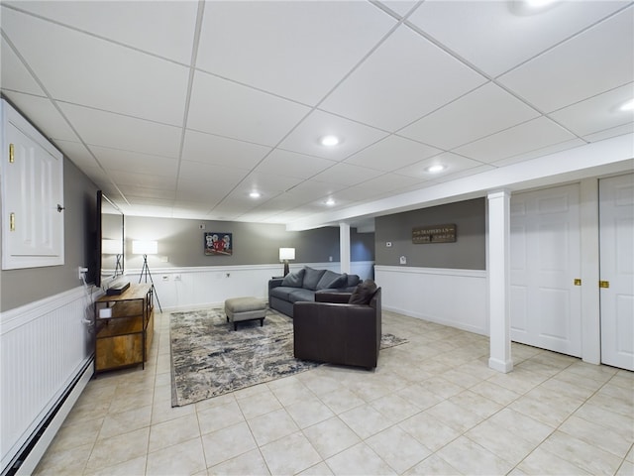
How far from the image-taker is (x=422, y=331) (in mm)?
4398

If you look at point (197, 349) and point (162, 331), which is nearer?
point (197, 349)

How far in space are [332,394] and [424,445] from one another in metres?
0.90

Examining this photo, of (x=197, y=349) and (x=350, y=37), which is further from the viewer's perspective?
(x=197, y=349)

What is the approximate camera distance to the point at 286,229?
782cm

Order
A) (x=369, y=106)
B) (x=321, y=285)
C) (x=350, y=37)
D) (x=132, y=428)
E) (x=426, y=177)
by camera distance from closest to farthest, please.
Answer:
(x=350, y=37), (x=369, y=106), (x=132, y=428), (x=426, y=177), (x=321, y=285)

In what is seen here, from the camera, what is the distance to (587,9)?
3.34 ft

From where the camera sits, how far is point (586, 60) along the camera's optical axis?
1.30 meters

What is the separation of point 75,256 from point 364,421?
313cm

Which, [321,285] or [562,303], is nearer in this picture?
[562,303]

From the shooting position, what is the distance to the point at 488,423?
6.87 ft

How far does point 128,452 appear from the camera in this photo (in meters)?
1.82

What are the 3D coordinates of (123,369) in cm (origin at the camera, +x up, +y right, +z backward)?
(-151, -223, -311)

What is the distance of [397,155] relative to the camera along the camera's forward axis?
8.26ft

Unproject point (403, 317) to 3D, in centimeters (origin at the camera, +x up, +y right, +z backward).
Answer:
(-157, 171, -531)

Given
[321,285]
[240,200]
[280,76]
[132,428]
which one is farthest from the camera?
[321,285]

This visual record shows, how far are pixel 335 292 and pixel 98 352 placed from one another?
3159 mm

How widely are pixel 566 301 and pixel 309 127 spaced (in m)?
3.83

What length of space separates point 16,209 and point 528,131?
3558 mm

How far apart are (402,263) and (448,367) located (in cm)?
268

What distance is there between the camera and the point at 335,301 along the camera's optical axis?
4.12 metres

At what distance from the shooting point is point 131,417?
2.20 meters

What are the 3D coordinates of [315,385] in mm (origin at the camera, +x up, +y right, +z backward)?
(-1479, -15, -2709)
